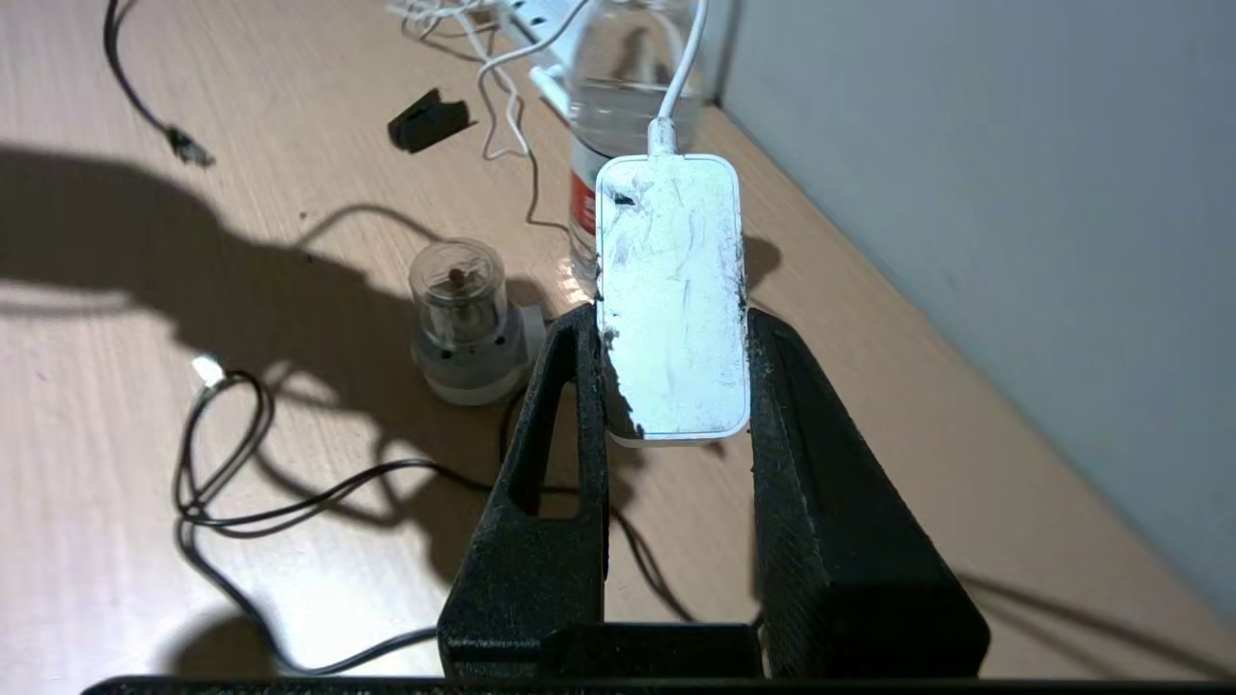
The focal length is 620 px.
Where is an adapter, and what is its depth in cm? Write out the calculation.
Position in the image: (673, 298)
Endpoints: (598, 284), (744, 277)
Size in pixels = √((744 − 598)² + (284 − 277)²) = 146 px
Real size ≈ 2.6 cm
Depth = focal length × real size ÷ size in pixels = 620 × 2.6 ÷ 146 = 11.0 cm
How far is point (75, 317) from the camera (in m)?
0.397
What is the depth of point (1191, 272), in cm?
30.3
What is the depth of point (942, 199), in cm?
41.2
